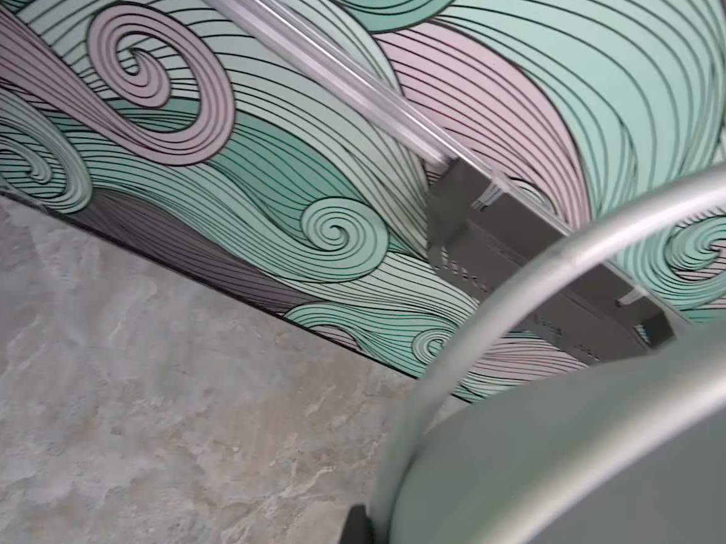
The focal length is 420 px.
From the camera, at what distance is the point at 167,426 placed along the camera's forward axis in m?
0.529

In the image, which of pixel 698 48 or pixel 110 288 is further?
pixel 110 288

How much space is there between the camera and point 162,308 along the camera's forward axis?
24.04 inches

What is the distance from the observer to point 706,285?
2.006 feet

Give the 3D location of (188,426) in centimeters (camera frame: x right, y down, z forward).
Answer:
(-22.3, 18.6, 54.2)

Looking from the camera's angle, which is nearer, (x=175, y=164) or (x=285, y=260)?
(x=175, y=164)

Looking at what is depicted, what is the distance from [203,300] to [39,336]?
0.662 ft

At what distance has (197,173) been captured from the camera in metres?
0.571

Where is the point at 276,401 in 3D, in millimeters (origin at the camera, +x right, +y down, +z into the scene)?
(-128, 182, 626)

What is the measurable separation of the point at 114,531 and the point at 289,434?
22.8 cm

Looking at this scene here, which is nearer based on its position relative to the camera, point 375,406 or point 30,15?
point 30,15

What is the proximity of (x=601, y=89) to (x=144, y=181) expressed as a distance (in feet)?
1.879

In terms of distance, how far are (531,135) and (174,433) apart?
21.68 inches

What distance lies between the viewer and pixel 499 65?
0.443 metres

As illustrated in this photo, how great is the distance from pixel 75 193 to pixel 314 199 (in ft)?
1.098

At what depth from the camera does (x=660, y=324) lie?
23.60 inches

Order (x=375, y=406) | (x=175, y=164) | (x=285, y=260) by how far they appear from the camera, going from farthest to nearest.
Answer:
(x=375, y=406)
(x=285, y=260)
(x=175, y=164)

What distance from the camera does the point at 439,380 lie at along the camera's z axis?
78mm

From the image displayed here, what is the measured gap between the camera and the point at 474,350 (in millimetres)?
77

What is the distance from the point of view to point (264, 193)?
58.4cm

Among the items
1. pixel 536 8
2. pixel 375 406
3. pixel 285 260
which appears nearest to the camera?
pixel 536 8

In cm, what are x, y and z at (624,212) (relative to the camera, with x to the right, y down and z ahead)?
(4.5, -0.9, 7.1)

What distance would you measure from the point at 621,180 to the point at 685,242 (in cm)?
14.7
